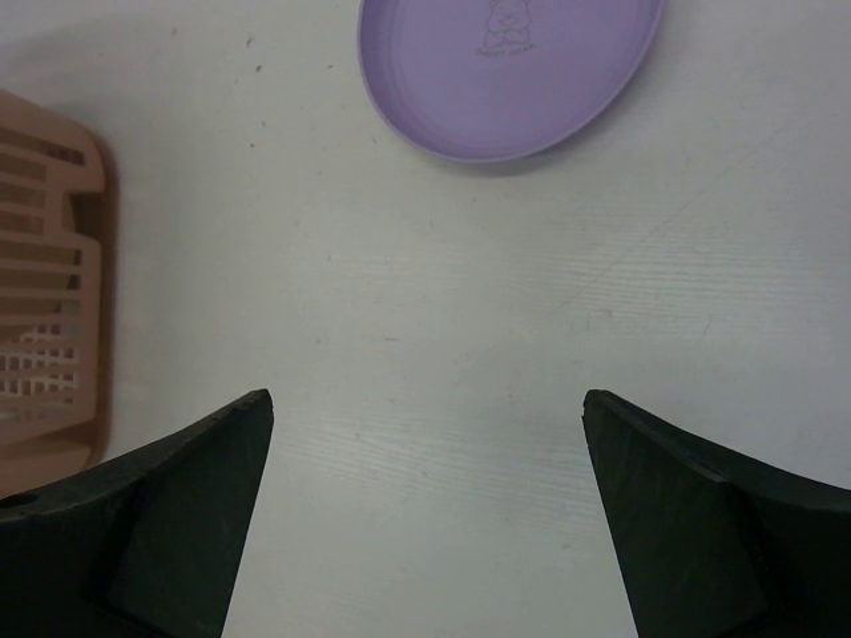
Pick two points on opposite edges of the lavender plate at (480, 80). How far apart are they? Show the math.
True span ≈ 17.4 cm
Edges: (364, 81), (628, 81)
Apparent span = 628 − 364 = 264 px
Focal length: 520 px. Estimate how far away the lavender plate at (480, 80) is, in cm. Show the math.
Depth = focal length × true span / apparent span = 520 × 17.4 / 264 = 34.3 cm
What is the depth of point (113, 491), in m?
0.079
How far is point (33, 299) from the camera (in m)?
0.418
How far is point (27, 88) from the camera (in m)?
0.544
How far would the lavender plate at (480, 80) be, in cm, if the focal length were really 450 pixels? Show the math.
Depth = focal length × true span / apparent span = 450 × 17.4 / 264 = 29.7 cm
